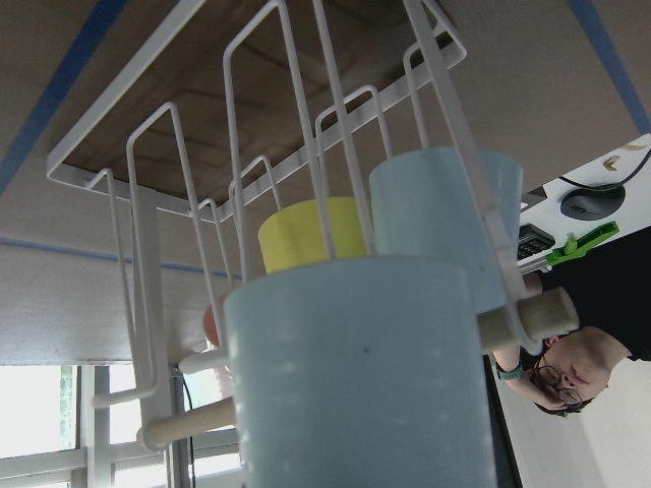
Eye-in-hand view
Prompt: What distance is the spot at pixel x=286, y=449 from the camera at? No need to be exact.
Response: 10 cm.

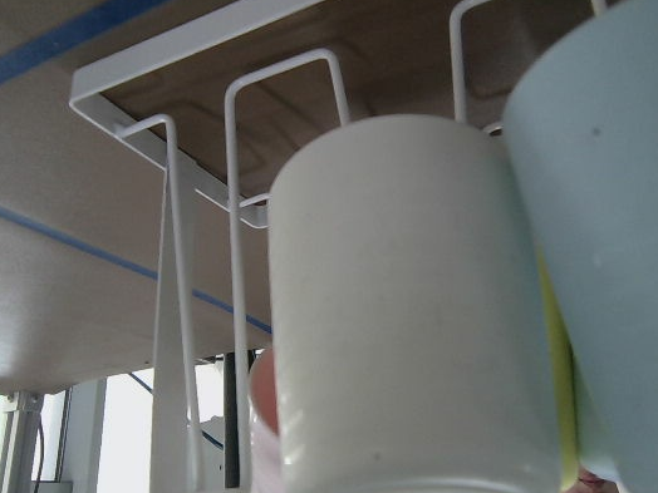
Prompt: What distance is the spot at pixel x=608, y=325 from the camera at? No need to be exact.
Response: 11 cm.

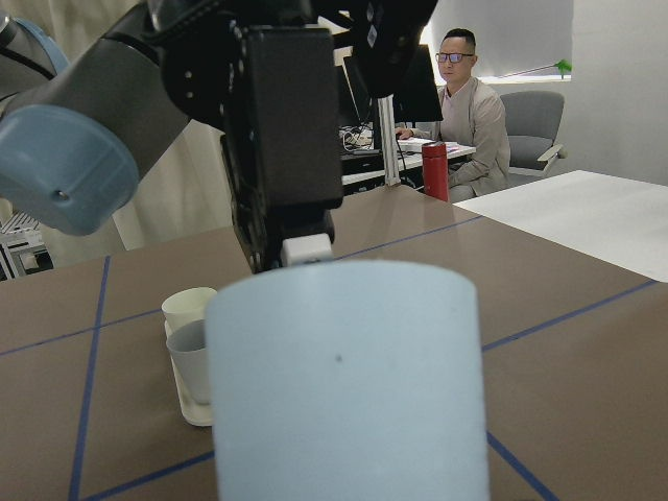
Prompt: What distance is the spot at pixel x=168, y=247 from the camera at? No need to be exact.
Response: 117 cm.

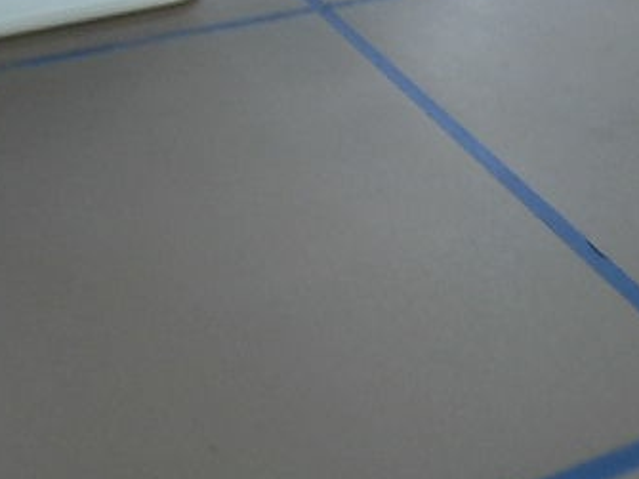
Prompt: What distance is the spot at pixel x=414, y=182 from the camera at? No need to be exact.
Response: 43 cm.

